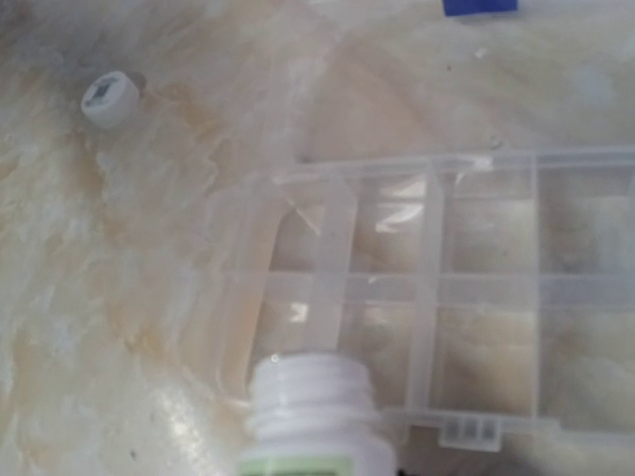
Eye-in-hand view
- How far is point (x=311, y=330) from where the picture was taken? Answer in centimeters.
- about 13.5 cm
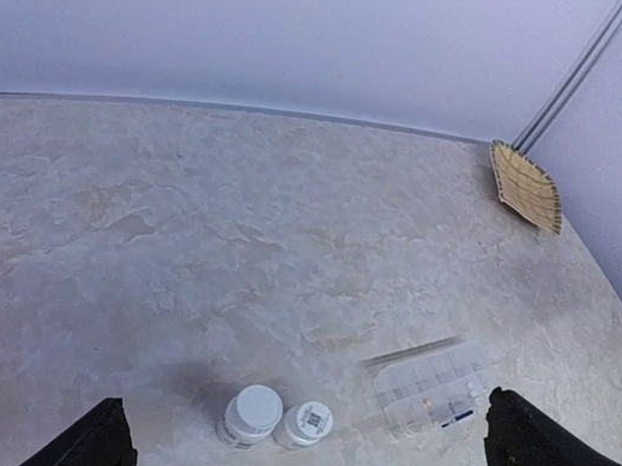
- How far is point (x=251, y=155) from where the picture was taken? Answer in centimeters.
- about 48.3 cm
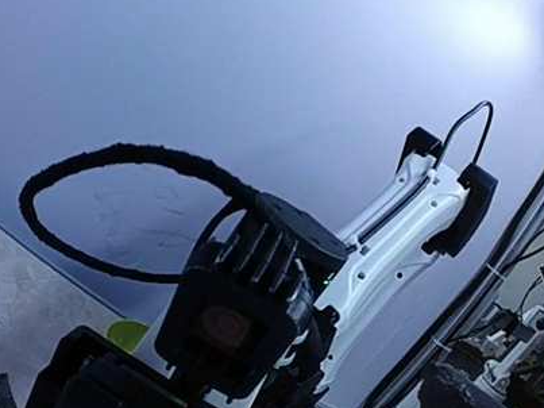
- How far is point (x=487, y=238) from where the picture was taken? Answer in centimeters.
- about 72.0 cm
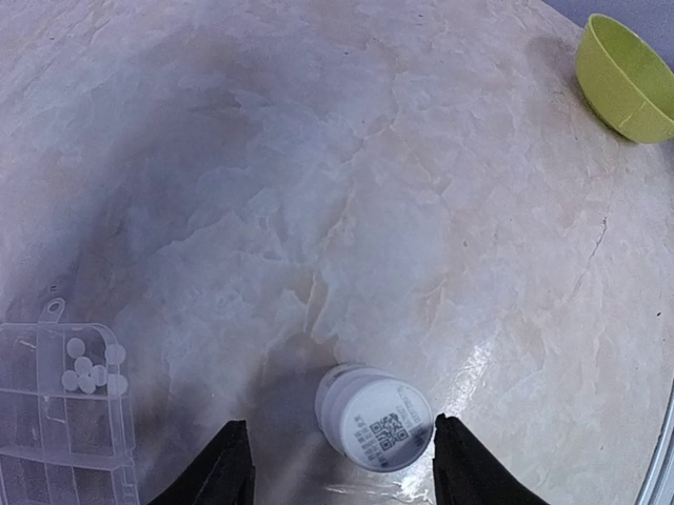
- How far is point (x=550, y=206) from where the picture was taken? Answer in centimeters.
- about 18.0 cm
